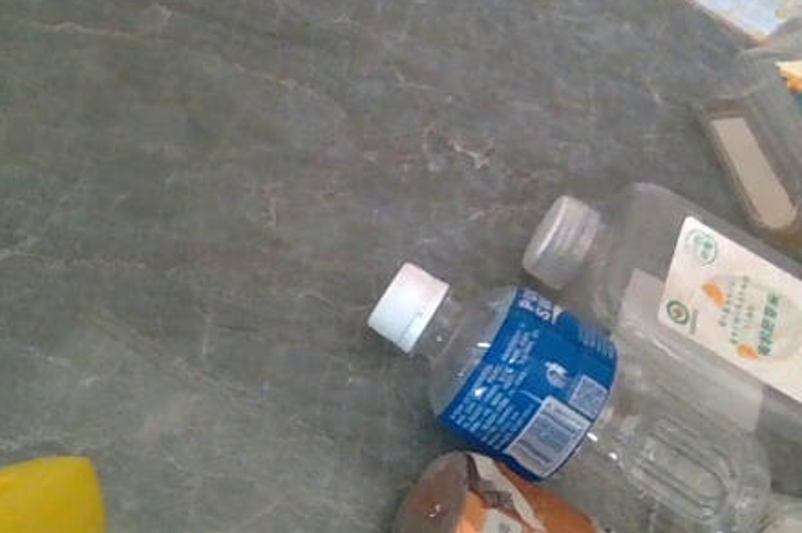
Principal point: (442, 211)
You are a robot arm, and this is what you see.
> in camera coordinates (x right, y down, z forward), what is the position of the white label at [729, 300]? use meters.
(0.126, 0.039, 0.314)
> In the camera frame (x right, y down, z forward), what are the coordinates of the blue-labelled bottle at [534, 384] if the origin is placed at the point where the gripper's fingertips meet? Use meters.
(0.031, 0.026, 0.160)
